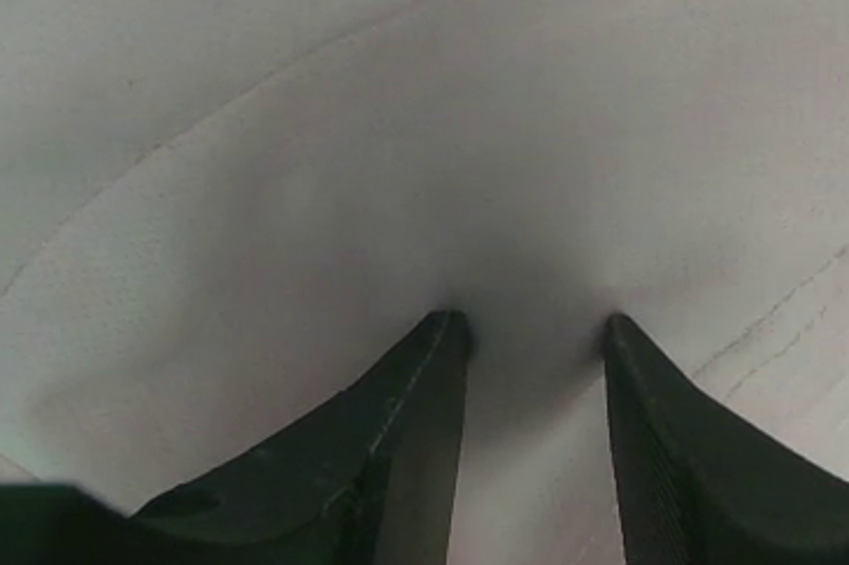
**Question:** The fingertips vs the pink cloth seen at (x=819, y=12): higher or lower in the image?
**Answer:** The fingertips are lower in the image.

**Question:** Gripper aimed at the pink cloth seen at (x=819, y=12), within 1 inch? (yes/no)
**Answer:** No

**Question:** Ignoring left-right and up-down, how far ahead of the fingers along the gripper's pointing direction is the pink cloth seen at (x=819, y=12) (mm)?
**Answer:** Looks like 22 millimeters.

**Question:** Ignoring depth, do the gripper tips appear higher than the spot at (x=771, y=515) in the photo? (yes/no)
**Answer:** Yes.

